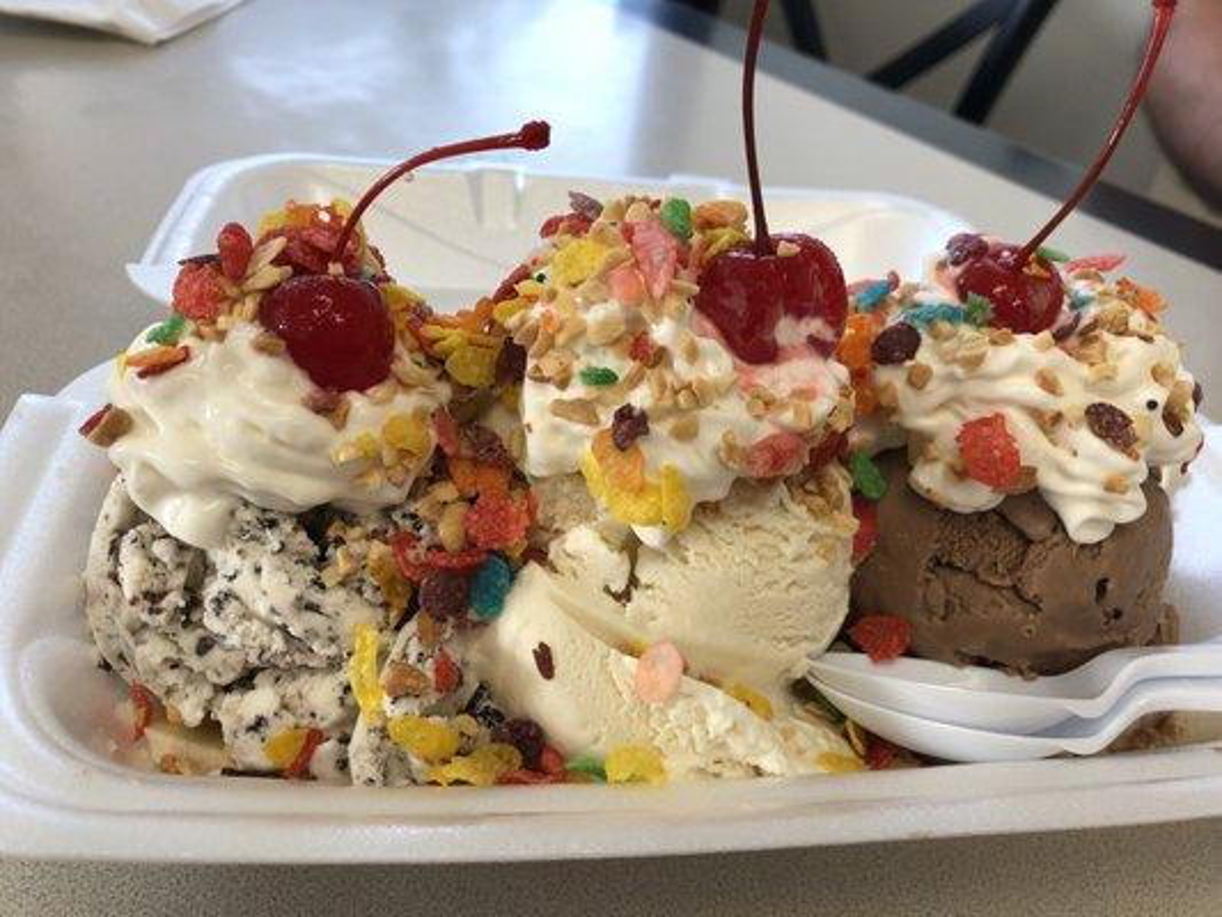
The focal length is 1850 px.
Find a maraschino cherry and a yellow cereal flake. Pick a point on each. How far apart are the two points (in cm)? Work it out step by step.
Maraschino cherry: pixel (356, 306), depth ≈ 28.9 cm
Yellow cereal flake: pixel (365, 672), depth ≈ 29.1 cm
Difference across the image ≈ 5.8 cm
Depth difference = 29.1 - 28.9 = 0.2 cm
Straight-line distance = sqrt(difference across the image^2 + depth difference^2) = sqrt(5.8^2 + 0.2^2) = 5.8 cm
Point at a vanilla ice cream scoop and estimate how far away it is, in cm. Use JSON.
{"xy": [611, 693], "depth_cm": 29.7}
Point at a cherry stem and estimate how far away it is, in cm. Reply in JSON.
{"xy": [436, 154], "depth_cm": 29.4}
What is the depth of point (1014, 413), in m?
0.316
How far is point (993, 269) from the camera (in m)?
0.327
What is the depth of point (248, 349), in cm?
28.9
